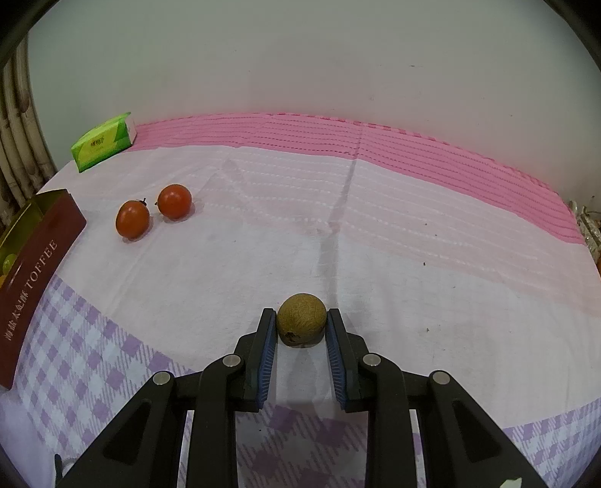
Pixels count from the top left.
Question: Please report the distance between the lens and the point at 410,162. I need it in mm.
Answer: 262

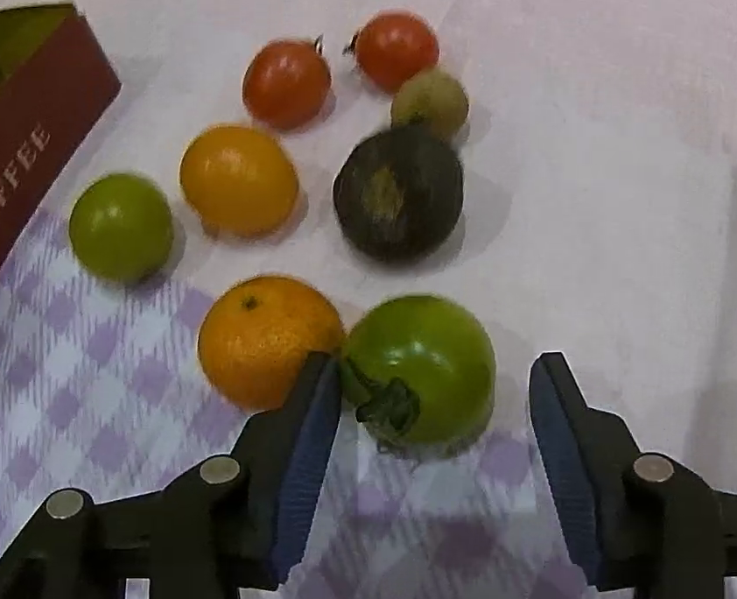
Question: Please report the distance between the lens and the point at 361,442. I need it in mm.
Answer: 140

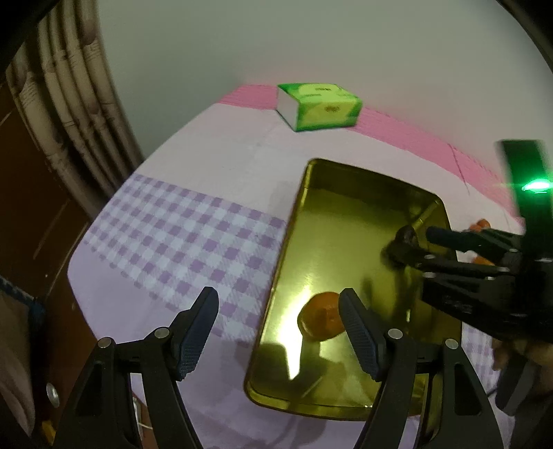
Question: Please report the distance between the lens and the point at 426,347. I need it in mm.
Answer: 63

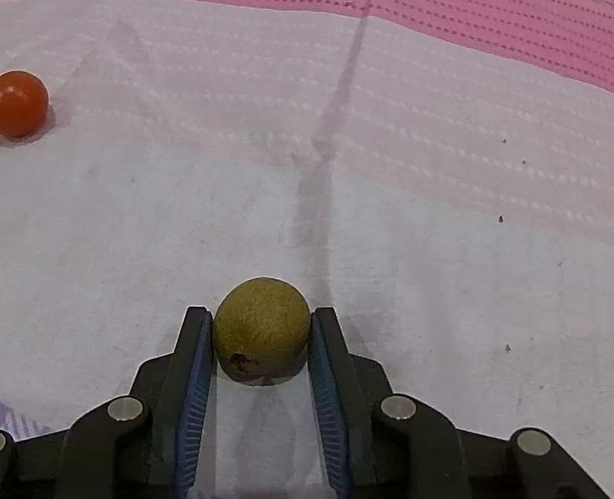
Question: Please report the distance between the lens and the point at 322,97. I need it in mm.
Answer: 195

